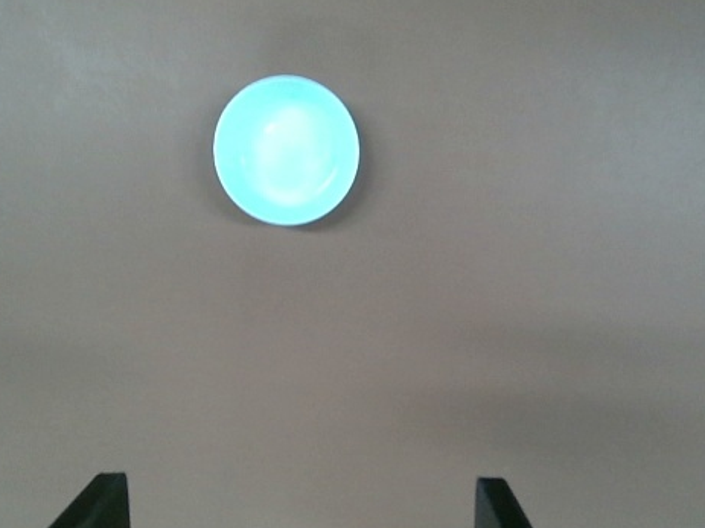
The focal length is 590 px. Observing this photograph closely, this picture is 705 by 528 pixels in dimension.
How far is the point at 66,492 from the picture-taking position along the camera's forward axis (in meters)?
0.561

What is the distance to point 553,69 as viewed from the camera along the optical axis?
51.6 centimetres

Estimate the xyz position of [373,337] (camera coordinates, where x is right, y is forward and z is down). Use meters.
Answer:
(0.019, 0.544, 0.068)

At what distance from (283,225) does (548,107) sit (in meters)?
0.256

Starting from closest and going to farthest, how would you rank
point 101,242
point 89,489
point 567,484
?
point 89,489, point 101,242, point 567,484

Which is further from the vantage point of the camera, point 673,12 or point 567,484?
point 567,484

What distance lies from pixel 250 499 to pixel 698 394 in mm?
439

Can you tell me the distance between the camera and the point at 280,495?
1.844 feet

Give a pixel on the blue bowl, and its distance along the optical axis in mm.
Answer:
(285, 151), 510 mm

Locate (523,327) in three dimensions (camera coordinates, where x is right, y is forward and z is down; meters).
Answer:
(0.157, 0.544, 0.059)

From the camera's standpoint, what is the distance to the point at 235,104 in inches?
19.00

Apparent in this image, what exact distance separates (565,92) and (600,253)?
5.81 inches

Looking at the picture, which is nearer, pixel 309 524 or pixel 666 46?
pixel 666 46

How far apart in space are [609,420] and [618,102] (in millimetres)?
293

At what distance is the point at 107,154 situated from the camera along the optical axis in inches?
20.41

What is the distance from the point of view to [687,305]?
1.784 feet

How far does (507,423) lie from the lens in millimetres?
555

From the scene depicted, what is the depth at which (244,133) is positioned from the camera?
1.636ft
